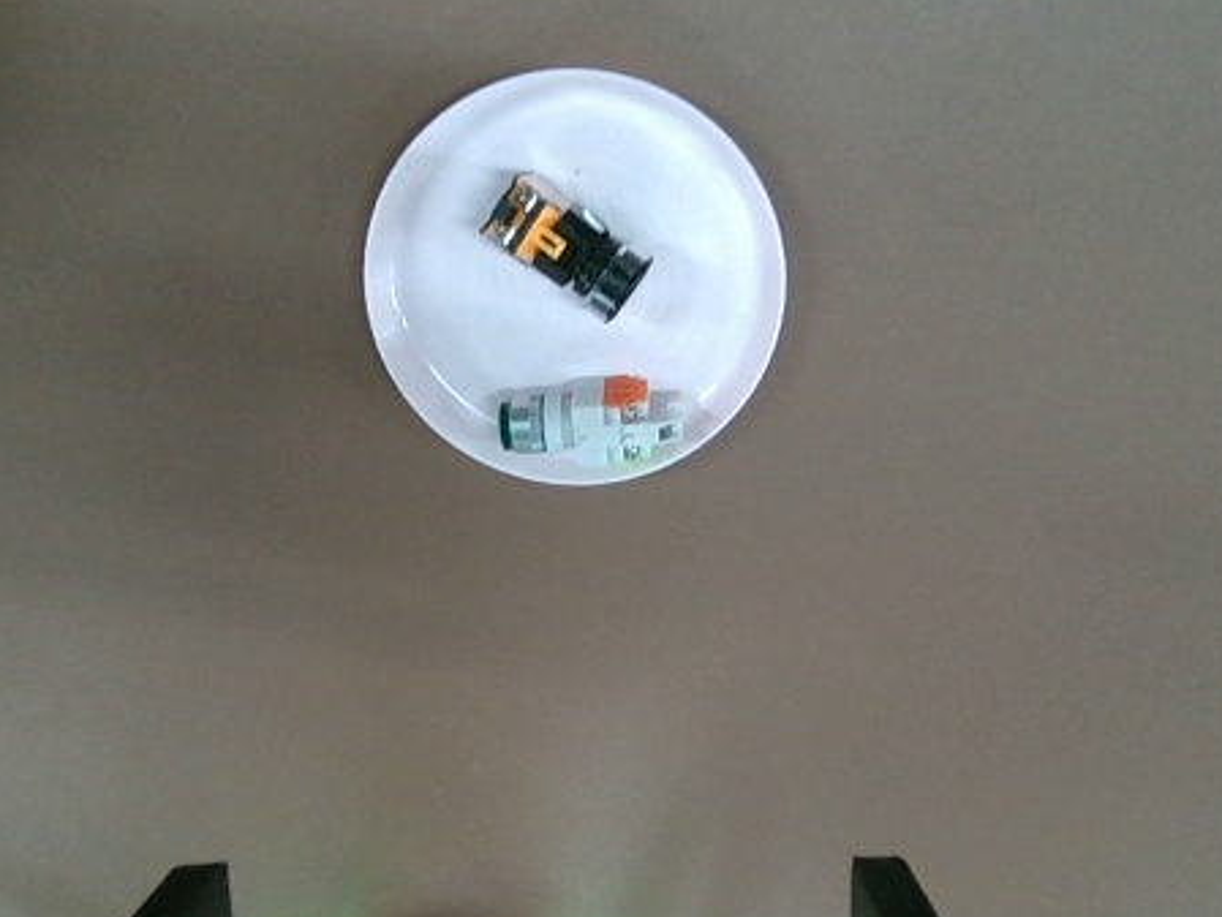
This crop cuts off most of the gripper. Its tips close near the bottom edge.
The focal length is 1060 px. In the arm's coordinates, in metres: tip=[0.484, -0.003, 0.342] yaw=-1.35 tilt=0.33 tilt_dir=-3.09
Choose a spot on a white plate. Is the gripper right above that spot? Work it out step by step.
White plate: at (469, 322)
Where the gripper would land: (616, 323)
Error right in the picture ≈ -0.068 m
Error up in the picture ≈ -0.008 m
Picture right, in the arm's axes = (cos(yaw), sin(yaw)) = (cos(-1.35), sin(-1.35)) = (0.219, -0.976)
Picture up, in the arm's axes = (-sin(yaw), cos(yaw)) = (0.976, 0.219)
Move = error right * picture right + error up * picture up = -0.068 * (0.219, -0.976) + (-0.008) * (0.976, 0.219) = (-0.023, 0.065) m
Goal = tip + move = (0.484, -0.003) + (-0.023, 0.065) = (0.461, 0.062) m
Distance to move = sqrt((-0.023)^2 + 0.065^2) = 0.069 m
Lined up (within 0.02 m)? 0.069 >= 0.02, so no
